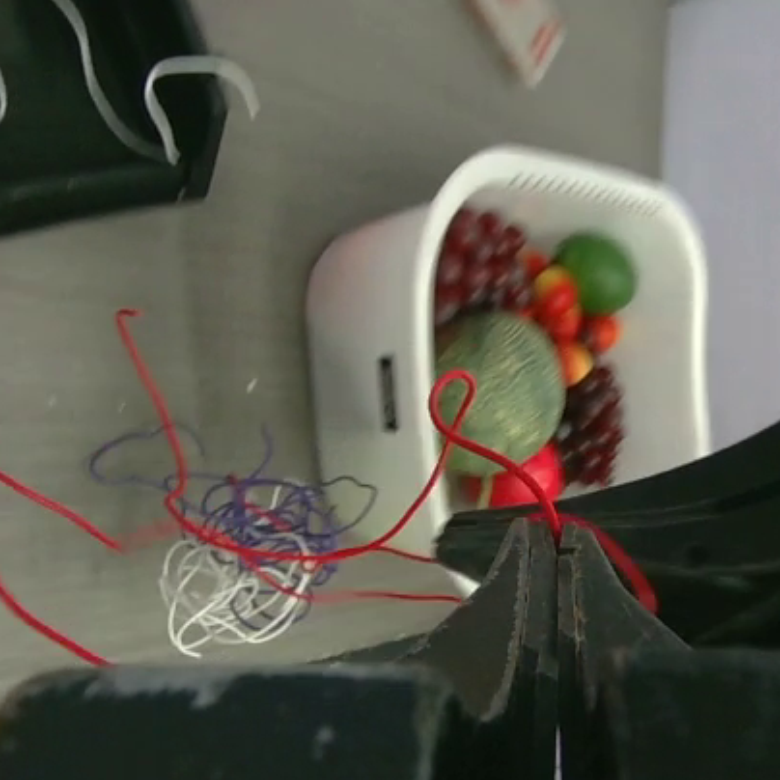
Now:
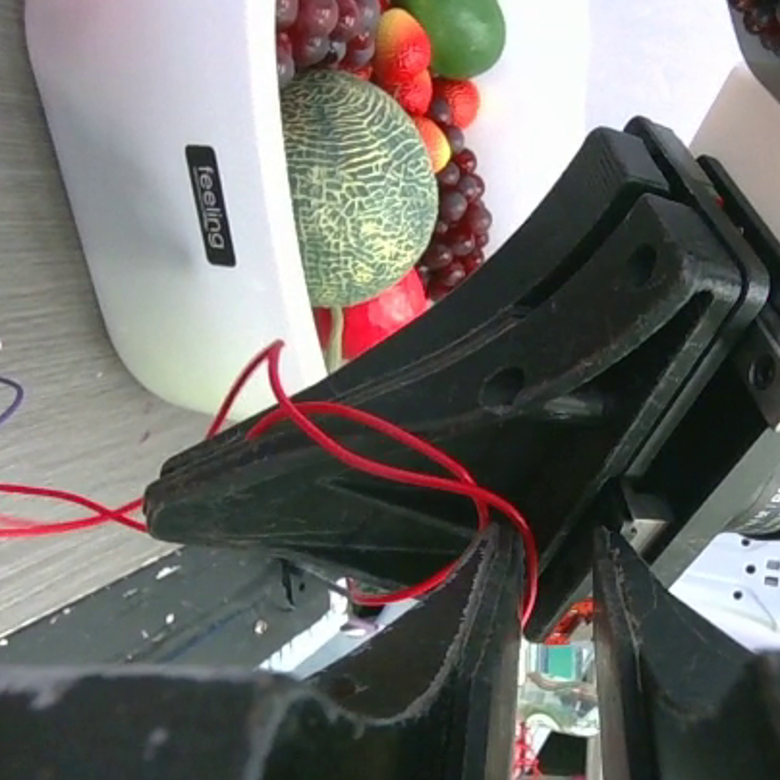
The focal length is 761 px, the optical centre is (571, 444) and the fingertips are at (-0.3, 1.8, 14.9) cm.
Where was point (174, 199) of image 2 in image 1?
[367, 390]
